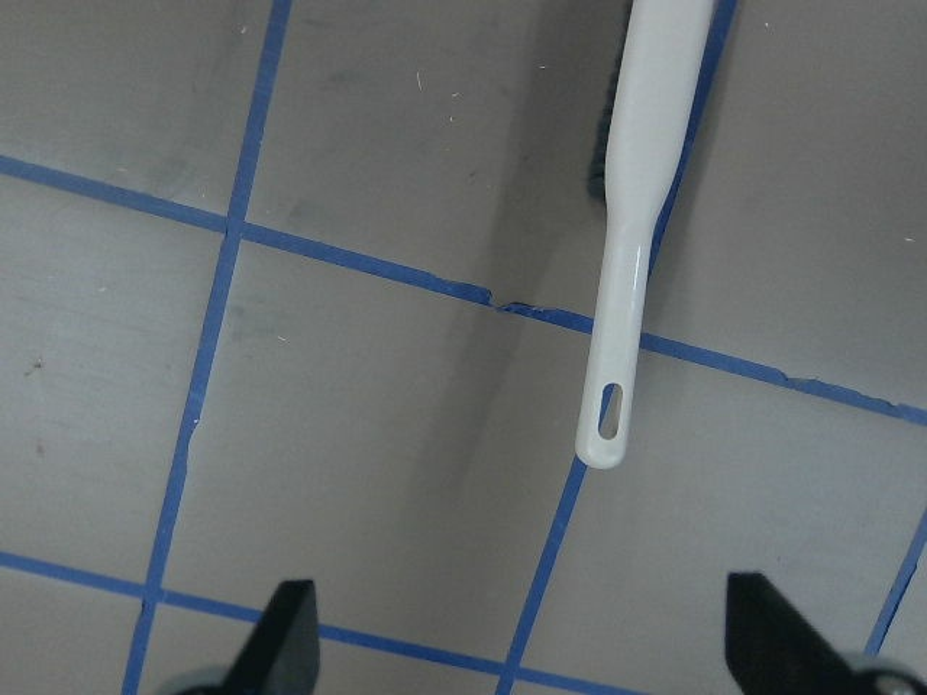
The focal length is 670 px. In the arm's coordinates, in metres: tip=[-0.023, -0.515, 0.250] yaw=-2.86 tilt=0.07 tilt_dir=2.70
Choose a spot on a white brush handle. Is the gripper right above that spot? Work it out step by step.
White brush handle: at (668, 29)
Where the gripper would land: (466, 385)
Gap right in the picture ≈ 0.099 m
Gap up in the picture ≈ 0.188 m
Picture right, in the arm's axes = (cos(yaw), sin(yaw)) = (cos(-2.86), sin(-2.86)) = (-0.961, -0.278)
Picture up, in the arm's axes = (-sin(yaw), cos(yaw)) = (0.278, -0.961)
Move = gap right × picture right + gap up × picture up = 0.099 × (-0.961, -0.278) + 0.188 × (0.278, -0.961) = (-0.043, -0.208) m
Goal = tip + move = (-0.023, -0.515) + (-0.043, -0.208) = (-0.066, -0.723) m
Distance to move = √((-0.043)² + (-0.208)²) = 0.212 m
Lined up (within 0.02 m)? 0.212 ≥ 0.02, so no
